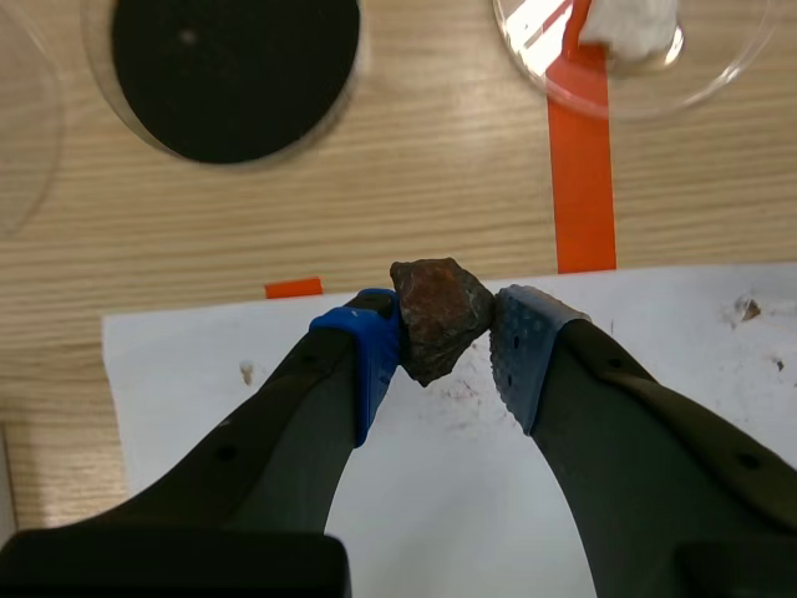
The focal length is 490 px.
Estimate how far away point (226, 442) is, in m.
0.079
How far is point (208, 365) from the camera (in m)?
0.176
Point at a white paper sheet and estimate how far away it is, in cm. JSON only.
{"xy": [450, 507], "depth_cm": 18.0}
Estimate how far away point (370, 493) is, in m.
0.180
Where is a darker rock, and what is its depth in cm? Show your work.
Pixel: (446, 305)
Edge pixels: (438, 259), (452, 368)
Span in pixels = sqrt((452 - 438)**2 + (368 - 259)**2) = 110 px
Actual span ~ 3.0 cm
Distance from the camera = focal length * actual span / span in pixels = 490 * 3.0 / 110 = 13.4 cm
